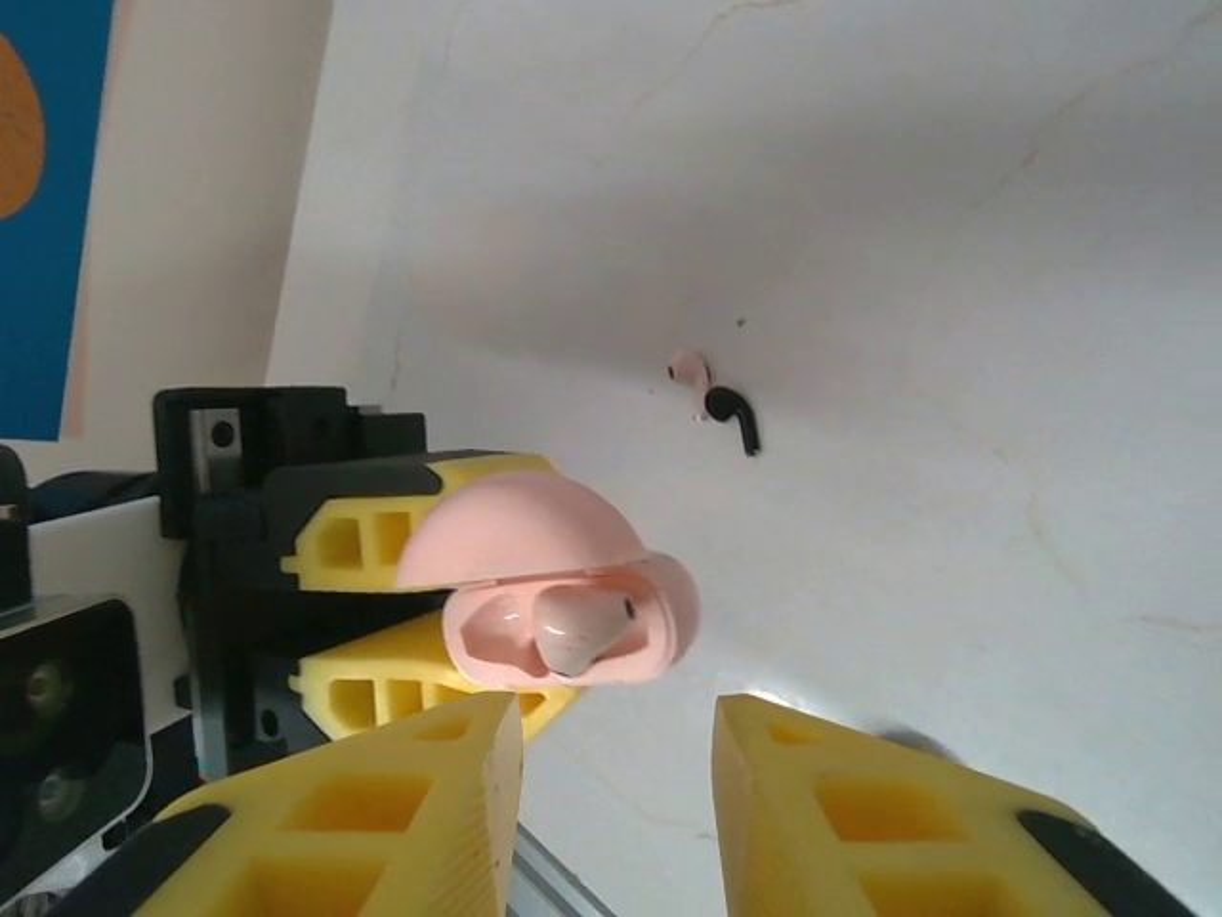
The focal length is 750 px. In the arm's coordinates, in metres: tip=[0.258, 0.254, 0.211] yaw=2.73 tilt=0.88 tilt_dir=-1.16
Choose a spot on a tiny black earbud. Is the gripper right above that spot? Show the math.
Tiny black earbud: pixel (722, 402)
Going straight down, the gripper lands at: (1020, 604)
Offset right in the picture ≈ -0.108 m
Offset up in the picture ≈ 0.076 m
Picture right, in the arm's axes = (cos(yaw), sin(yaw)) = (cos(2.73), sin(2.73)) = (-0.916, 0.400)
Picture up, in the arm's axes = (-sin(yaw), cos(yaw)) = (-0.400, -0.916)
Move = offset right × picture right + offset up × picture up = -0.108 × (-0.916, 0.400) + 0.076 × (-0.400, -0.916) = (0.069, -0.113) m
New position = tip + move = (0.258, 0.254) + (0.069, -0.113) = (0.327, 0.141) m
Length of the move = √(0.069² + (-0.113)²) = 0.132 m
Lined up (within 0.02 m)? 0.132 ≥ 0.02, so no
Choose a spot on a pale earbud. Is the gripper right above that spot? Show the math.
Pale earbud: pixel (579, 621)
Going straight down, the gripper lands at: (1020, 604)
Offset right in the picture ≈ -0.022 m
Offset up in the picture ≈ 0.010 m (as if seen from straight overhead; perspective puts the point's pixel below the landing spot)
Picture right, in the arm's axes = (cos(yaw), sin(yaw)) = (cos(2.73), sin(2.73)) = (-0.916, 0.400)
Picture up, in the arm's axes = (-sin(yaw), cos(yaw)) = (-0.400, -0.916)
Move = offset right × picture right + offset up × picture up = -0.022 × (-0.916, 0.400) + 0.010 × (-0.400, -0.916) = (0.016, -0.018) m
New position = tip + move = (0.258, 0.254) + (0.016, -0.018) = (0.274, 0.236) m
Length of the move = √(0.016² + (-0.018)²) = 0.024 m
Lined up (within 0.02 m)? 0.024 ≥ 0.02, so no
